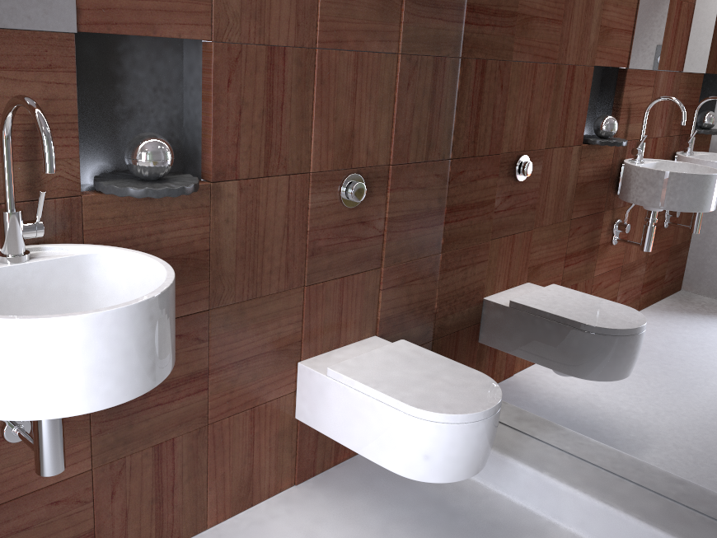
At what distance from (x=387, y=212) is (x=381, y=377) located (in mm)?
518

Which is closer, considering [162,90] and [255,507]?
[162,90]

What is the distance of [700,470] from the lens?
1.97 metres

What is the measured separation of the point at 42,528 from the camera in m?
1.62

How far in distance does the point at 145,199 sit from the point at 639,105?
128 centimetres

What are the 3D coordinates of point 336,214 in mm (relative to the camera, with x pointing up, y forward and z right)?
(152, 2044, -61)

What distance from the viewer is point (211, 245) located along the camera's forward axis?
1.76m

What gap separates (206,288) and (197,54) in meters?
0.55

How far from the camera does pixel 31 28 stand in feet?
4.37

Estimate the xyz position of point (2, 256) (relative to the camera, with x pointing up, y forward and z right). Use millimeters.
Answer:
(23, 1343, -653)

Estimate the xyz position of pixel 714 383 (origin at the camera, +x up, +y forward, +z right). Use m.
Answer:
(-0.30, 1.91, 0.93)

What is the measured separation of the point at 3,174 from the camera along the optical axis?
1.32 metres

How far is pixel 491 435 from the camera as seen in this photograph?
6.16 feet

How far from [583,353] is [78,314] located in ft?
4.98

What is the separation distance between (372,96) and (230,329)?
75 cm

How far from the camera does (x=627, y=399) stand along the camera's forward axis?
6.83 feet

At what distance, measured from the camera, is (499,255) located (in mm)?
2295

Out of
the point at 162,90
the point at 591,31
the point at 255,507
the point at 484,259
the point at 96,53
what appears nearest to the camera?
the point at 96,53

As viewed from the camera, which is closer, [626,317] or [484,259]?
[626,317]

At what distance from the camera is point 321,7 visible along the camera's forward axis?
5.96 ft

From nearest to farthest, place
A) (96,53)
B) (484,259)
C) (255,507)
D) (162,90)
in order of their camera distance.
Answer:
(96,53) < (162,90) < (255,507) < (484,259)

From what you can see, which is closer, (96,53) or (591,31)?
(96,53)

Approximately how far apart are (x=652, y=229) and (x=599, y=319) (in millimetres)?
306
